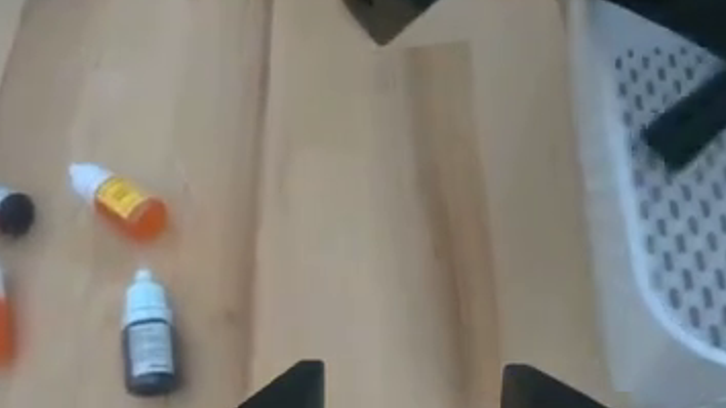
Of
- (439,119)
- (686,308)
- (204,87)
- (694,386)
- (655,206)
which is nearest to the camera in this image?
(694,386)

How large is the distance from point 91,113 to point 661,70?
25.4 cm

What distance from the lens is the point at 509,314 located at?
237 millimetres

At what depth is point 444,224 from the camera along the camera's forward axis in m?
0.260

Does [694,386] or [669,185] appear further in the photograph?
[669,185]

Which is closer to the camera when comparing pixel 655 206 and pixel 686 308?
pixel 686 308

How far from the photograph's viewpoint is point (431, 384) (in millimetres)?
227

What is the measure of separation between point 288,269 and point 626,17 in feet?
0.598

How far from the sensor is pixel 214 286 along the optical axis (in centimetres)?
26.0

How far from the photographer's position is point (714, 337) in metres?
0.221

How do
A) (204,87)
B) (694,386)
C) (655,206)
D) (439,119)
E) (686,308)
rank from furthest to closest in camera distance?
(204,87), (439,119), (655,206), (686,308), (694,386)

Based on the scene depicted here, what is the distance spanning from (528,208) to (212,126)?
0.143 meters

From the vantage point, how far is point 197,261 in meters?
0.267

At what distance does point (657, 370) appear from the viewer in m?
0.166

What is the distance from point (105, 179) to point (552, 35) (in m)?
0.202

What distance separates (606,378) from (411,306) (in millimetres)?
72

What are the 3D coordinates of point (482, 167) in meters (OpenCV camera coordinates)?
(0.048, -0.014, 0.271)

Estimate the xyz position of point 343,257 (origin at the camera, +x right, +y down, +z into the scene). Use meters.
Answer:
(-0.008, 0.021, 0.259)

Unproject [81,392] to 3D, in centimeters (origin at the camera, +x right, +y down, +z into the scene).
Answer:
(-10.6, 7.1, 24.4)

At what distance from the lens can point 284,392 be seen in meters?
0.088

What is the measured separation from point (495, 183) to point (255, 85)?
0.397 ft

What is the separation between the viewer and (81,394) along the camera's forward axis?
0.799 ft

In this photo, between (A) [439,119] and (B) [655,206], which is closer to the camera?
(B) [655,206]
